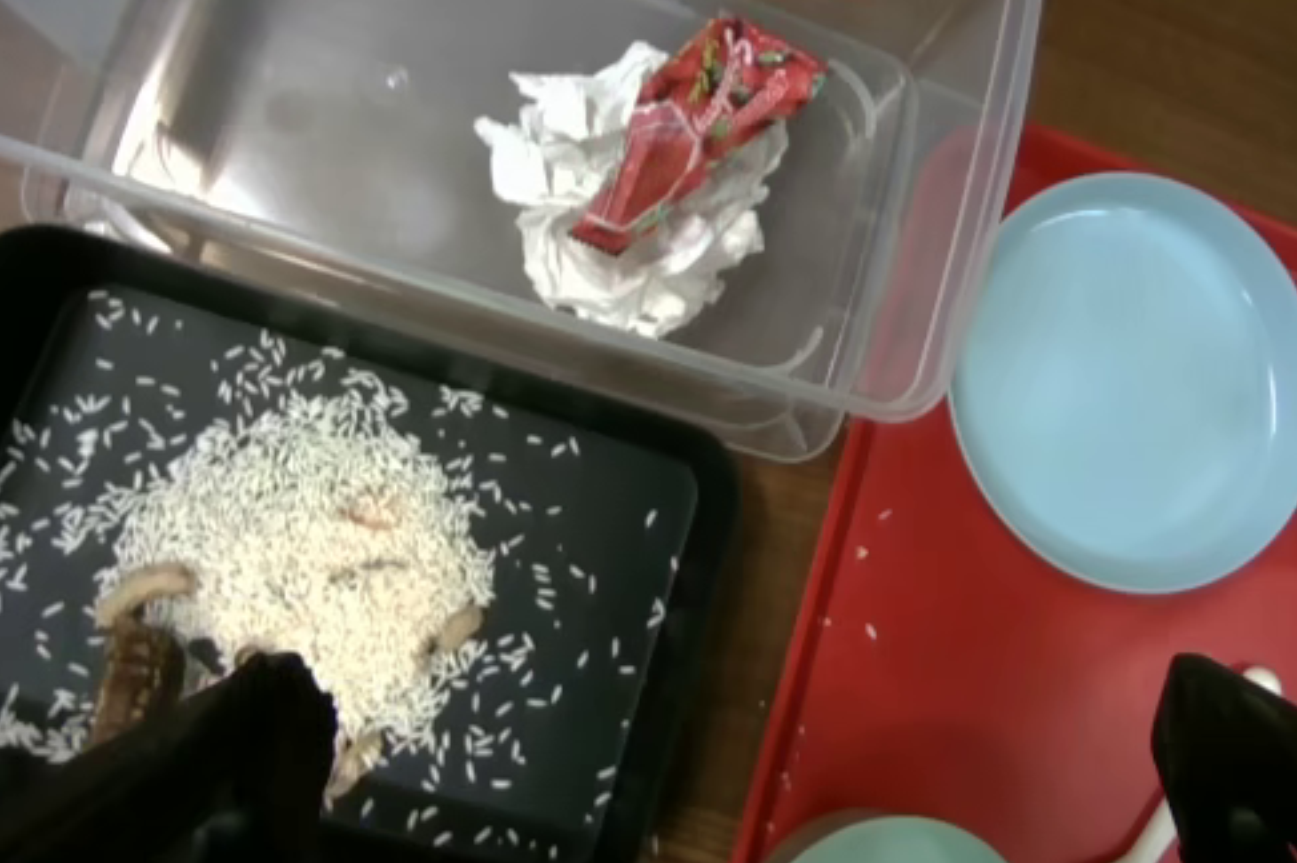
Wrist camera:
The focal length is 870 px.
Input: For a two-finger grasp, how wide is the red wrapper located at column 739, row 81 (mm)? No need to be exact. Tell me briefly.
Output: roughly 40 mm
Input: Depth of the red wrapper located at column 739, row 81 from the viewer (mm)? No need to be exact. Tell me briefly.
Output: 345 mm from the camera.
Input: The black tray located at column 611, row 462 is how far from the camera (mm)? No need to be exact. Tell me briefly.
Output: Estimated at 344 mm.
